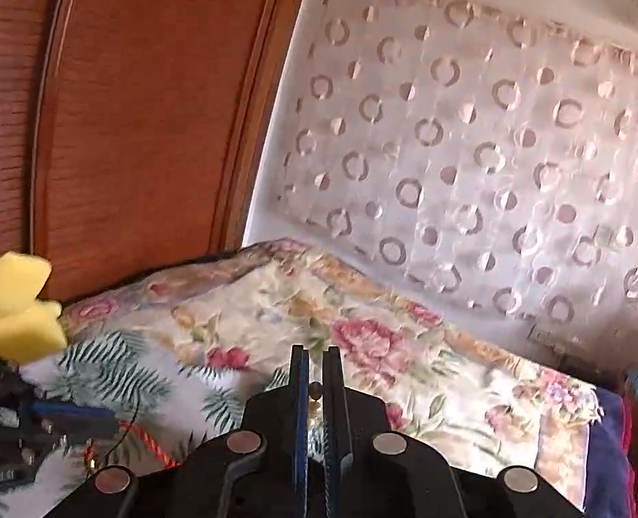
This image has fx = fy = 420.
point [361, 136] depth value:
2131 millimetres
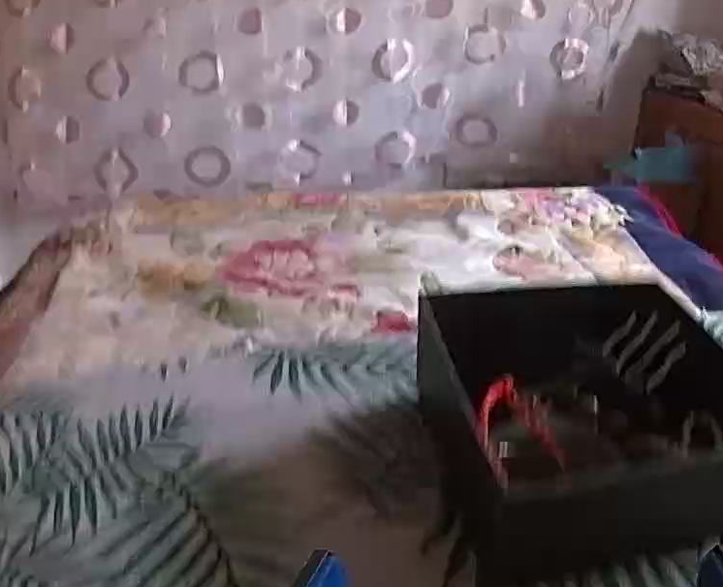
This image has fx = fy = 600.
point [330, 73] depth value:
1919 millimetres
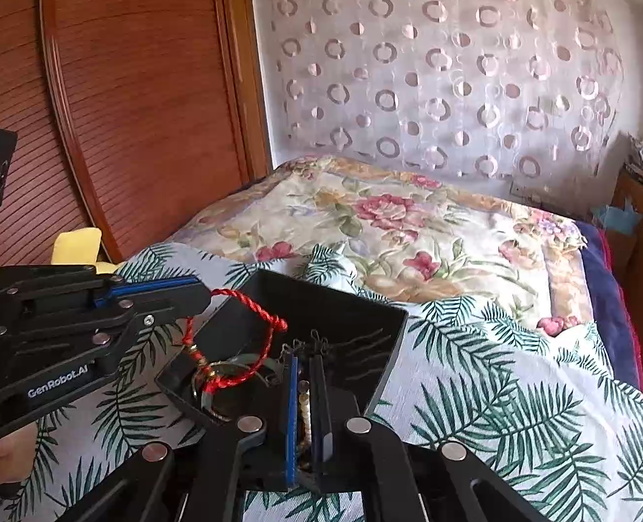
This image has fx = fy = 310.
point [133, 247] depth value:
862 millimetres
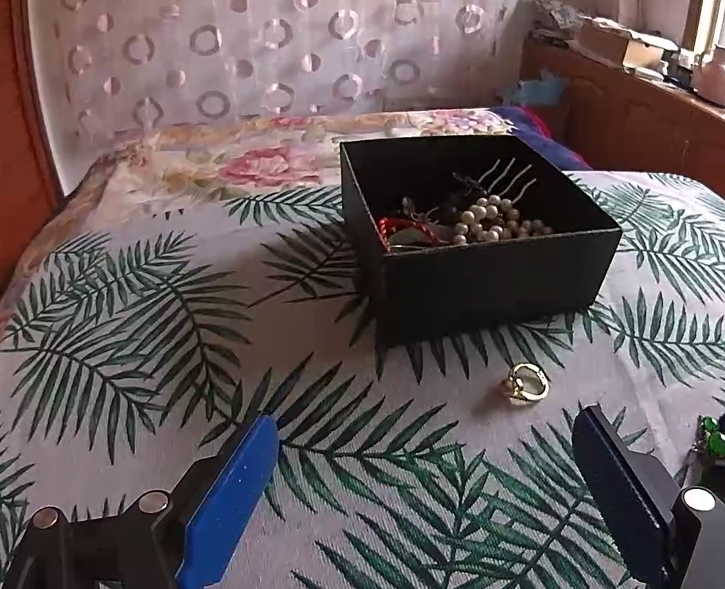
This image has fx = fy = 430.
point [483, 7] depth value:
1683 millimetres
